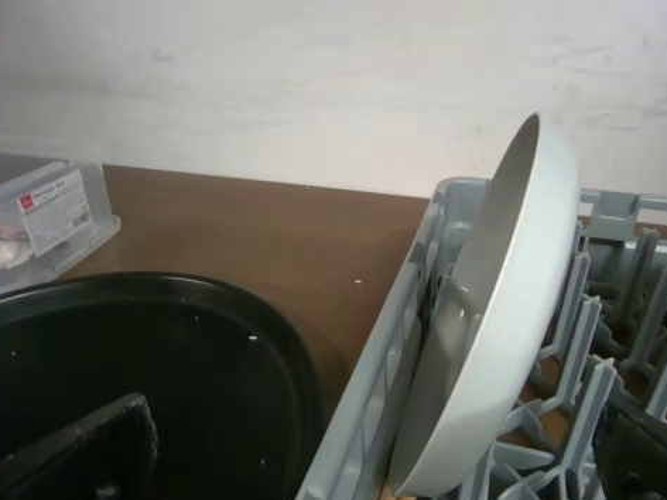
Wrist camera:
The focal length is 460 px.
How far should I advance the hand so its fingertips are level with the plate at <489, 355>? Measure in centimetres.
Estimated 4.6 cm.
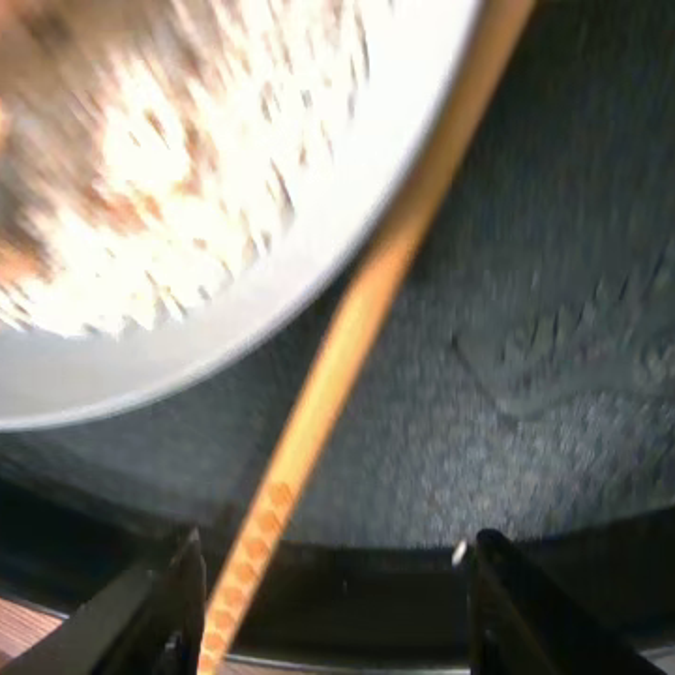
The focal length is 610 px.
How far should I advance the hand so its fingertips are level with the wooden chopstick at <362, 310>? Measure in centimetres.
Estimated 3.2 cm.
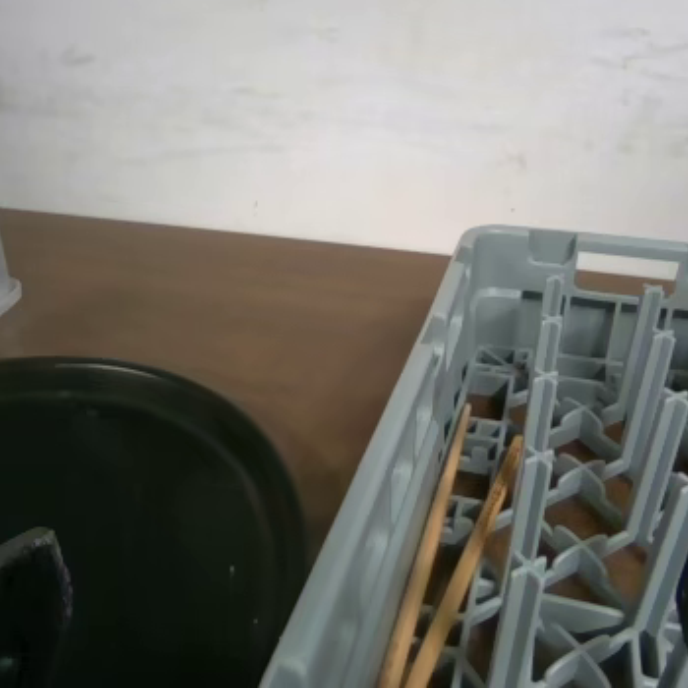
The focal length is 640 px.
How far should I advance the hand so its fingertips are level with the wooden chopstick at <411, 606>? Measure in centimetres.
Estimated 11.6 cm.
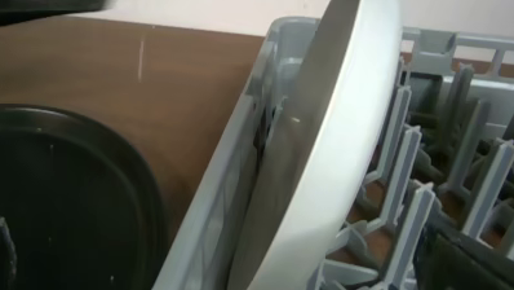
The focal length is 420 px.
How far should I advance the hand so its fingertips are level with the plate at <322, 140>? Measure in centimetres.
Estimated 5.0 cm.
